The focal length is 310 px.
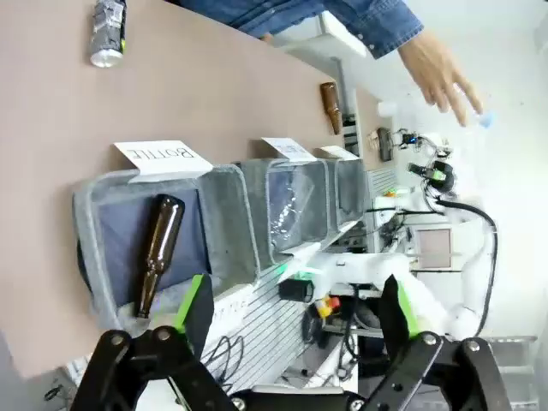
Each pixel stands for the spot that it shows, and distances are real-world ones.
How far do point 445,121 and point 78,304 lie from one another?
3.615 metres

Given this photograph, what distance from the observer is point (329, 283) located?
1.114 metres

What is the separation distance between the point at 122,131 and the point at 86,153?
0.073 metres

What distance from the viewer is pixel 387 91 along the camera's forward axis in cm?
333.2

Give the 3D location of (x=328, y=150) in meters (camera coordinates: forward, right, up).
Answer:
(0.968, 0.173, 0.191)

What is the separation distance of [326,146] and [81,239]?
2.639ft

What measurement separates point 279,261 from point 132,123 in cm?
40.9

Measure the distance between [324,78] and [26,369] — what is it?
3.967 feet

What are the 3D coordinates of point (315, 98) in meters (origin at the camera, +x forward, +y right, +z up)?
(1.013, 0.142, 0.381)

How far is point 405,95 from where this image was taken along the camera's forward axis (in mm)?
3217

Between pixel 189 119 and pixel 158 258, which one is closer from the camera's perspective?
pixel 158 258

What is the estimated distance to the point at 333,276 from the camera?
110.1 centimetres

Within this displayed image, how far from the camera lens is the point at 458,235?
2.929 metres

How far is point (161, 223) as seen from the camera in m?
0.466

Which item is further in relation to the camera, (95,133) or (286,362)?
(286,362)

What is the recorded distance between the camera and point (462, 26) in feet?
7.957

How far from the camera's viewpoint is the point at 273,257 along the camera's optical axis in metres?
0.691

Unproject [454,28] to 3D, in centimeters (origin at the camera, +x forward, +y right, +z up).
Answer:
(249.6, 191.1, 192.3)

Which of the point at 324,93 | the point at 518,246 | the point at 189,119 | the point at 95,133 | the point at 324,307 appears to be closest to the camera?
the point at 95,133

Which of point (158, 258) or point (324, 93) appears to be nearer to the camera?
point (158, 258)

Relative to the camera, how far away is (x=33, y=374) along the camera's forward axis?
29.4cm

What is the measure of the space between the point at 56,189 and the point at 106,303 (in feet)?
0.564

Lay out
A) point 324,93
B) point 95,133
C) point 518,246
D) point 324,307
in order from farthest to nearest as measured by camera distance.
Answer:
point 518,246 → point 324,307 → point 324,93 → point 95,133
